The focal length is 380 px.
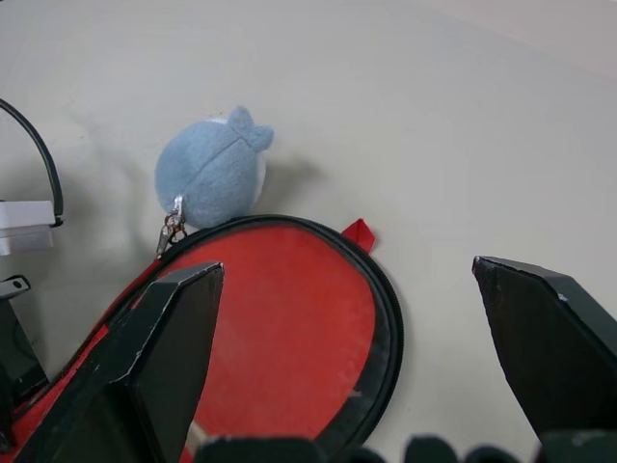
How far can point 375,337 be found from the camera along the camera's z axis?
0.750 feet

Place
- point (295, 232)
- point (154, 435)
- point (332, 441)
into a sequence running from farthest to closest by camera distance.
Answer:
point (295, 232), point (332, 441), point (154, 435)

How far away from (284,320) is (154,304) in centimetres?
17.3

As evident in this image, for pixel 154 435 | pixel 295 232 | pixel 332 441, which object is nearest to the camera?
pixel 154 435

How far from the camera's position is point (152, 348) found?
62 mm

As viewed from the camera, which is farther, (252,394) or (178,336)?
(252,394)

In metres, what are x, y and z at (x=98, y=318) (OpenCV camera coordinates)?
(-0.135, 0.058, 0.248)

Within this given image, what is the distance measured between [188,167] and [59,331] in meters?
0.136

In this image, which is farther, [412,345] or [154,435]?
[412,345]

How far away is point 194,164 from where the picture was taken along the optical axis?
247mm

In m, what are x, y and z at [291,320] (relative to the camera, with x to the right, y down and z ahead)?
(-0.007, 0.056, 0.237)

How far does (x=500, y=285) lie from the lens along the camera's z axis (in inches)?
3.51

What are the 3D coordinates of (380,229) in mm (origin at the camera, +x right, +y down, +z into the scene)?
(56, -2, 278)

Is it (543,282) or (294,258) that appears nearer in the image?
(543,282)

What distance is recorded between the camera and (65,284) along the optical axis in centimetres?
26.2

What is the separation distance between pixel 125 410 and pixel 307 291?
192 mm

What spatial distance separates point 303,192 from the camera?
0.298 meters

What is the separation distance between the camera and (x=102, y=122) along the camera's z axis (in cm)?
35.3

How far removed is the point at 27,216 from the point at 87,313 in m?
0.081

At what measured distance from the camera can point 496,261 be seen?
9.2 centimetres

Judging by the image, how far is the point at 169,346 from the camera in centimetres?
6.7

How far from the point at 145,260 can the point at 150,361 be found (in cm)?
22.7

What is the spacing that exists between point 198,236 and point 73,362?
10.8cm
